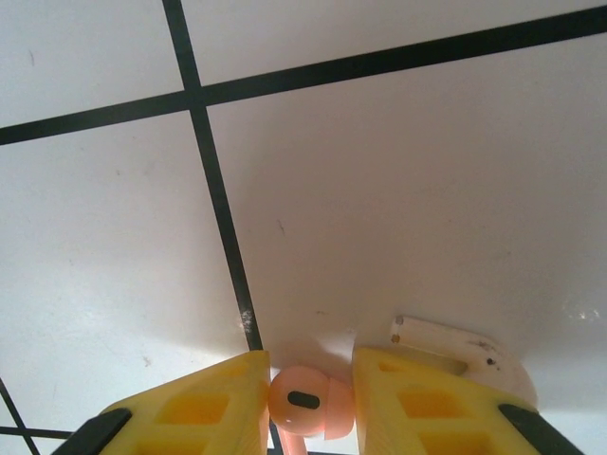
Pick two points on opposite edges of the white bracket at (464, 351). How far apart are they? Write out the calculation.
Actual size: about 3.1 cm
Edges: (393, 320), (531, 381)
Apparent size = sqrt((531 - 393)^2 + (381 - 320)^2) = 151 px
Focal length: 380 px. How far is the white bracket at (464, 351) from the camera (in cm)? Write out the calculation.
Depth = focal length * actual size / apparent size = 380 * 3.1 / 151 = 7.8 cm
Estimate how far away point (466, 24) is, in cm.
6.3
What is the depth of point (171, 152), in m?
0.083
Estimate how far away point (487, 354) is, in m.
0.079
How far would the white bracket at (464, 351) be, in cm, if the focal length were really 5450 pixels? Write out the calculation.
Depth = focal length * actual size / apparent size = 5450 * 3.1 / 151 = 111.9 cm
